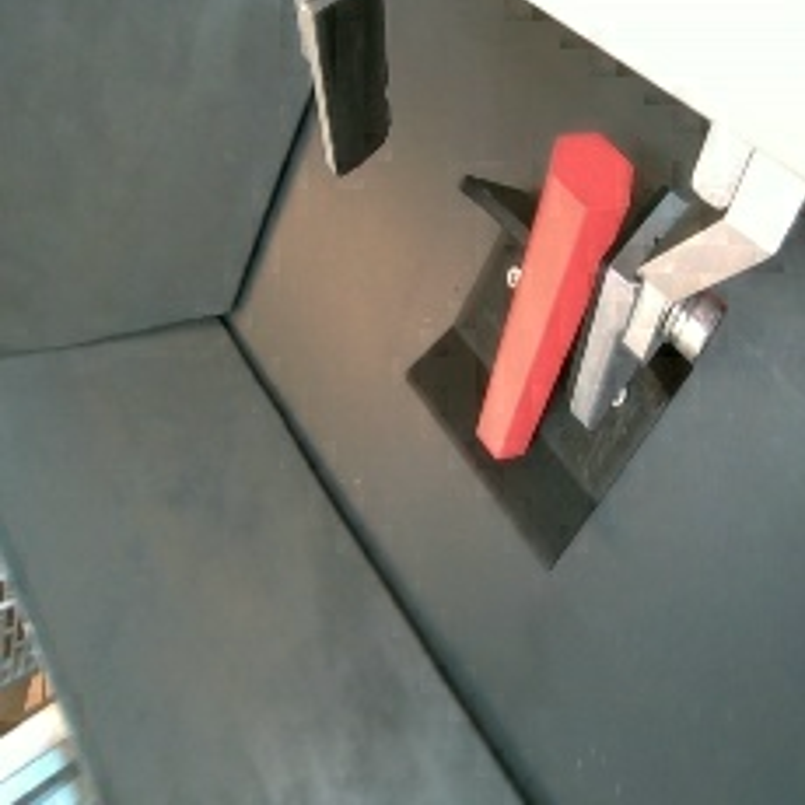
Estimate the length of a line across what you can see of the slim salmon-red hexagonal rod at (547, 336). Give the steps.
Actual size ≈ 15.1 cm
Opposite edges: (514, 458), (602, 137)
Apparent size = sqrt((602 - 514)^2 + (458 - 137)^2) = 333 px
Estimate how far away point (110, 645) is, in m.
0.38
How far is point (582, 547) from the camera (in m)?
0.32
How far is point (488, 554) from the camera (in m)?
0.36
